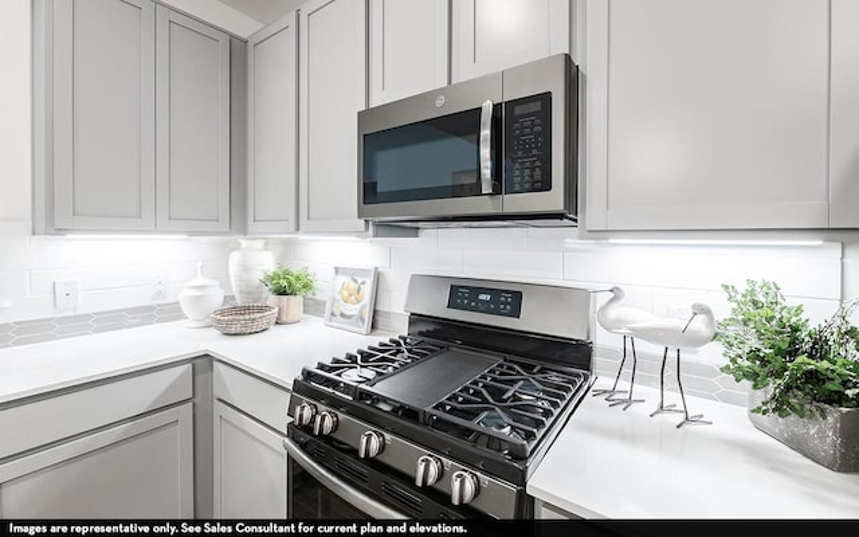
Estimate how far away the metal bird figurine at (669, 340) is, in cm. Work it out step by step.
Endpoints: (695, 302), (695, 424)
Actual size ≈ 31.3 cm
Size in pixels = 424 − 302 = 122 px
Focal length ≈ 400 px
Depth = focal length × actual size ÷ size in pixels = 400 × 31.3 ÷ 122 = 102.6 cm
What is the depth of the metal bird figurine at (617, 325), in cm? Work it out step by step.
Endpoints: (623, 290), (617, 405)
Actual size ≈ 33.5 cm
Size in pixels = √((623 − 617)² + (405 − 290)²) = 115 px
Depth = focal length × actual size ÷ size in pixels = 400 × 33.5 ÷ 115 = 116.5 cm
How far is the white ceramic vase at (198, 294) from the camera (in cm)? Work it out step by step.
Endpoints: (216, 279), (189, 326)
Actual size ≈ 26.4 cm
Size in pixels = √((216 − 189)² + (326 − 279)²) = 54 px
Depth = focal length × actual size ÷ size in pixels = 400 × 26.4 ÷ 54 = 195.6 cm
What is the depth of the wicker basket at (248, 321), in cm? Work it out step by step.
Endpoints: (211, 320), (277, 318)
Actual size ≈ 31.1 cm
Size in pixels = √((277 − 211)² + (320 − 318)²) = 66 px
Depth = focal length × actual size ÷ size in pixels = 400 × 31.1 ÷ 66 = 188.5 cm
